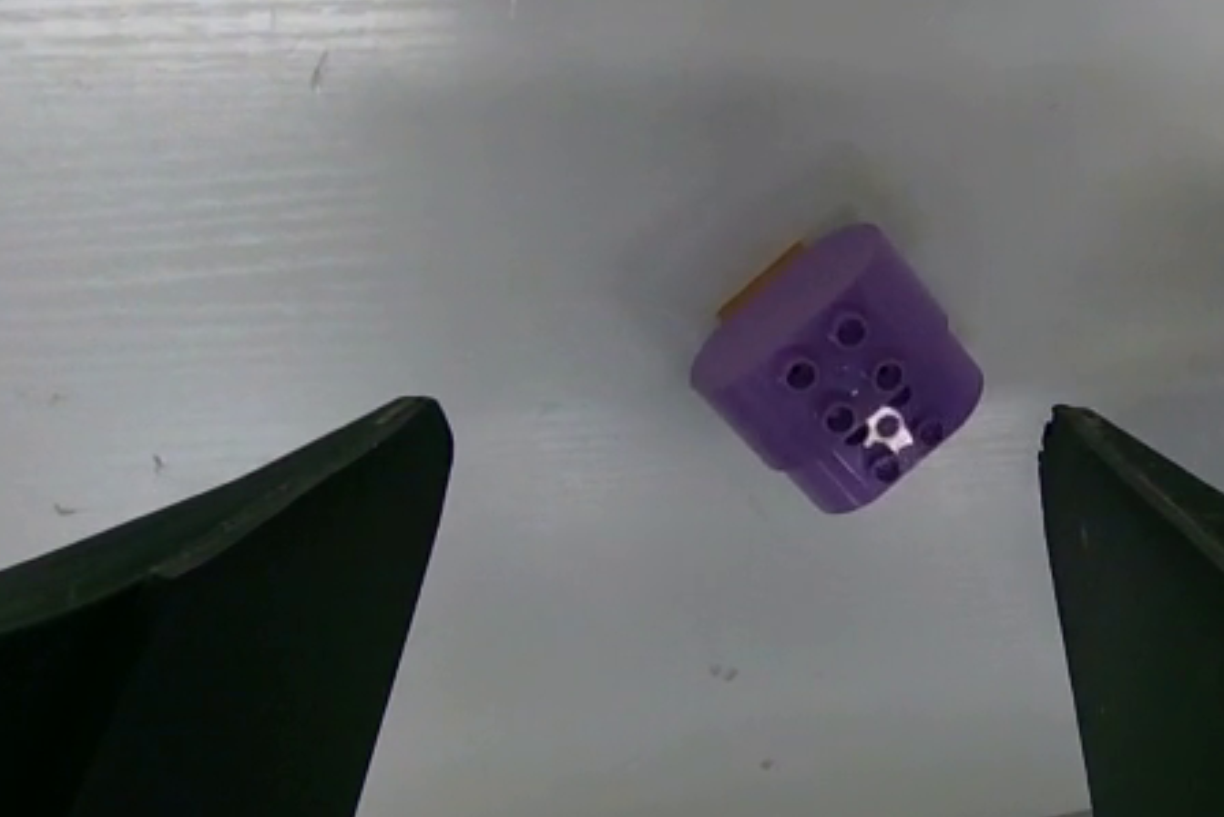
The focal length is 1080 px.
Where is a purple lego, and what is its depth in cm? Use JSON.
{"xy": [834, 367], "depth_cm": 26.2}
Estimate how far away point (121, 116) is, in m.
0.25
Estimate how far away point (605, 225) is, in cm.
28.6
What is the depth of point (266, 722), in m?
0.10
